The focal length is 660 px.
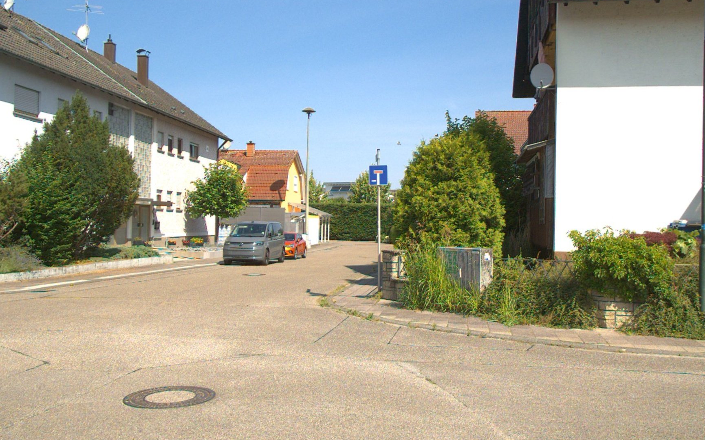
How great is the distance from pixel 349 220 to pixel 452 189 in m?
59.2

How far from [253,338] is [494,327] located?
11.8 feet

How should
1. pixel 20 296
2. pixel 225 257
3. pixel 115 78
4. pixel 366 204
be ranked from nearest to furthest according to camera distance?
1. pixel 20 296
2. pixel 225 257
3. pixel 115 78
4. pixel 366 204

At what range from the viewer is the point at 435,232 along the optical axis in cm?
1723

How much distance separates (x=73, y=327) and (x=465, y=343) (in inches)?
223

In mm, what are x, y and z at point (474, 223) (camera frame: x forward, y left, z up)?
(17082, -3185, -82)

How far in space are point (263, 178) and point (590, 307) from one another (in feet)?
168

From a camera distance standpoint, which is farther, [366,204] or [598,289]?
[366,204]

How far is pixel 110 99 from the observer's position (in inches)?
1111

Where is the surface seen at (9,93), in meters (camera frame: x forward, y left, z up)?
(21.54, 11.20, 3.93)

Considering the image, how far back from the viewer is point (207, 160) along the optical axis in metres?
39.9

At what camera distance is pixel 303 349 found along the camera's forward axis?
831cm

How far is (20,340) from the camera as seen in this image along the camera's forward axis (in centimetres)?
865

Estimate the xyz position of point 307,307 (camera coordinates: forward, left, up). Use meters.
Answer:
(12.94, 0.88, -1.65)

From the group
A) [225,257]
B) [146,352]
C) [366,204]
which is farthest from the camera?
[366,204]

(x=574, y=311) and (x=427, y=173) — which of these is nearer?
(x=574, y=311)

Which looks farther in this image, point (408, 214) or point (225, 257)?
point (225, 257)

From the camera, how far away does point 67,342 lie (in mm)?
8508

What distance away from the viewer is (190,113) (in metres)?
40.9

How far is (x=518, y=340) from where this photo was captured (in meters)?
9.15

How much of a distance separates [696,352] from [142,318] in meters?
8.15

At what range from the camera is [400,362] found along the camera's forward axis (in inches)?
300

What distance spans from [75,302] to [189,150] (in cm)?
2461
